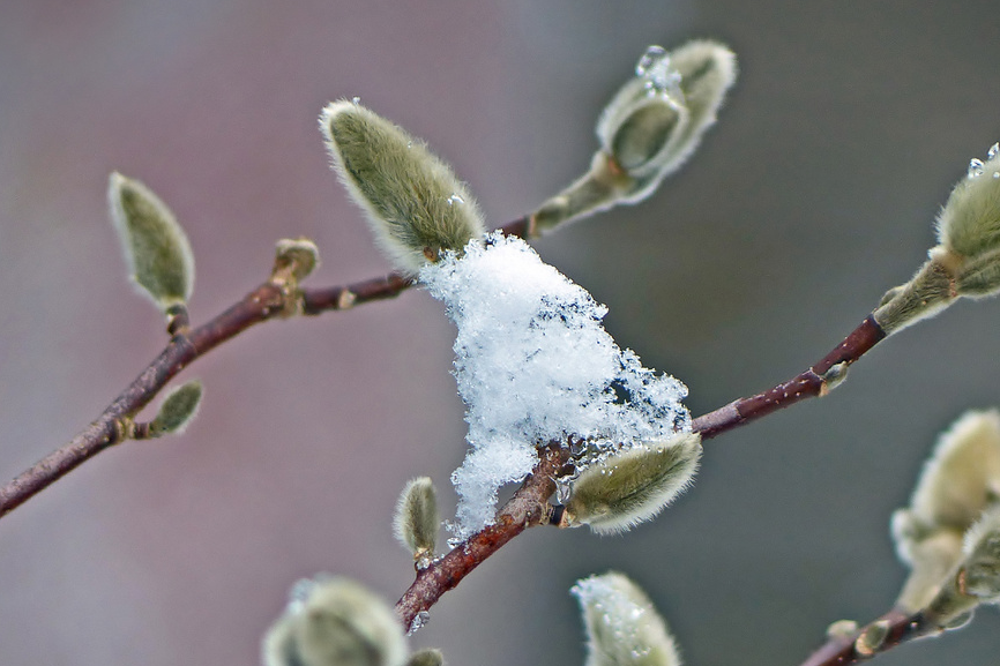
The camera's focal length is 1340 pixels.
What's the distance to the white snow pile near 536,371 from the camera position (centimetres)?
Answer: 15.6
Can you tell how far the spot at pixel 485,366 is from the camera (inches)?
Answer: 6.3
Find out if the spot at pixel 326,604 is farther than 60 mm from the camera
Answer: Yes.
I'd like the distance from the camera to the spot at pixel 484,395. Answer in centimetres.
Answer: 15.9
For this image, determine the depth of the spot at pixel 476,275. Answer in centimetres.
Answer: 15.7
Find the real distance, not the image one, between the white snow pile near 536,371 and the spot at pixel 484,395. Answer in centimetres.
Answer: 0.7
